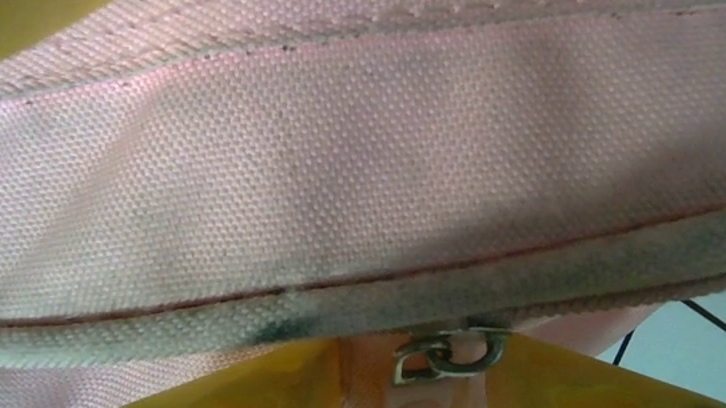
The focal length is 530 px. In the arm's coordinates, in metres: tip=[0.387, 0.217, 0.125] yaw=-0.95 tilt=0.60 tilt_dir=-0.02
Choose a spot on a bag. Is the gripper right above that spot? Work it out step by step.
Bag: at (506, 83)
Spot straight below the gripper: (413, 362)
Gap right in the picture: about -0.002 m
Gap up in the picture: about 0.043 m
Picture right, in the arm's axes = (cos(yaw), sin(yaw)) = (cos(-0.95), sin(-0.95)) = (0.582, -0.813)
Picture up, in the arm's axes = (-sin(yaw), cos(yaw)) = (0.813, 0.582)
Move = gap right * picture right + gap up * picture up = -0.002 * (0.582, -0.813) + 0.043 * (0.813, 0.582) = (0.034, 0.027) m
Goal = tip + move = (0.387, 0.217) + (0.034, 0.027) = (0.421, 0.244) m
Length of the move = sqrt(0.034^2 + 0.027^2) = 0.043 m
Lined up (within 0.02 m)? 0.043 >= 0.02, so no
